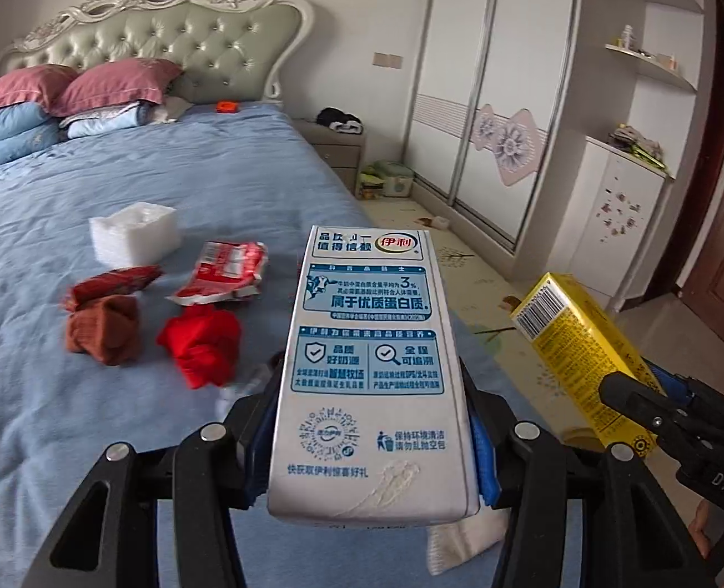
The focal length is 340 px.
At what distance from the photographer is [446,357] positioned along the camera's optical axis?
0.319 feet

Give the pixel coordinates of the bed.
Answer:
(34, 255)

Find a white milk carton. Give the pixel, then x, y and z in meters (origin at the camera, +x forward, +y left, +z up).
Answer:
[368, 372], at (0.093, -0.002, -0.022)

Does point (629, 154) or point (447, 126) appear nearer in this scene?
point (629, 154)

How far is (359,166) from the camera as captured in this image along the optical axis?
6.035 feet

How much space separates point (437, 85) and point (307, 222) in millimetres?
1794

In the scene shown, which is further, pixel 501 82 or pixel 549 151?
pixel 501 82

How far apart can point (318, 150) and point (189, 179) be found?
1.268 metres

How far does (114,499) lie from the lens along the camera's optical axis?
47mm

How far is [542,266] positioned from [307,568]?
5.406ft

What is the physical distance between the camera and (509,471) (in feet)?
0.221

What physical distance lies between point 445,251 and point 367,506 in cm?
159.3

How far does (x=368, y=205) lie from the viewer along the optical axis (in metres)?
1.935

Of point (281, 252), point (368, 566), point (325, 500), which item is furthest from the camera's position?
point (281, 252)

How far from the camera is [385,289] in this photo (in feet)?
0.378

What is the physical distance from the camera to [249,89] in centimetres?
156.9

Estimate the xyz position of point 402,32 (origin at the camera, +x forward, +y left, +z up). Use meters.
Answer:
(1.711, -0.249, 1.673)

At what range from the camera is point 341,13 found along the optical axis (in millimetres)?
1539

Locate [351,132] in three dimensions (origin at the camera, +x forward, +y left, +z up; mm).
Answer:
(1704, 62, 867)
